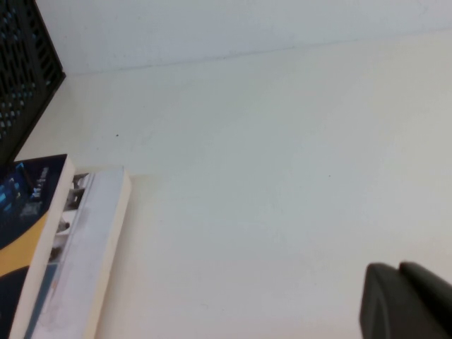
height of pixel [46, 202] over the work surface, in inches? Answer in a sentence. Measured up from the work surface, pixel [46, 202] is at 1.8 inches.
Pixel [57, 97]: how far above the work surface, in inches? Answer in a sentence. Pixel [57, 97] is 0.0 inches above the work surface.
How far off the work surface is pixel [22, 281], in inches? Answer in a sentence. Relative to the work surface, the height of pixel [22, 281] is 1.7 inches.
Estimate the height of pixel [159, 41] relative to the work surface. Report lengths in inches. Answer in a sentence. Relative to the work surface, the height of pixel [159, 41] is 1.3 inches.
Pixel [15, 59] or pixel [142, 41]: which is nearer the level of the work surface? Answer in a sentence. Of pixel [15, 59] and pixel [142, 41], pixel [142, 41] is lower.
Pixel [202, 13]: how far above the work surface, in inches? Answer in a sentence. Measured up from the work surface, pixel [202, 13] is at 2.4 inches.
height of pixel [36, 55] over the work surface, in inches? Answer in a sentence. Relative to the work surface, the height of pixel [36, 55] is 2.3 inches.
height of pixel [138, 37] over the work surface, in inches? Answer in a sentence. Measured up from the work surface, pixel [138, 37] is at 1.6 inches.
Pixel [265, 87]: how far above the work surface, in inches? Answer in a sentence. Measured up from the work surface, pixel [265, 87] is at 0.0 inches.
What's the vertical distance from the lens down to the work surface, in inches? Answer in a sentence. The lens's height over the work surface is 9.7 inches.
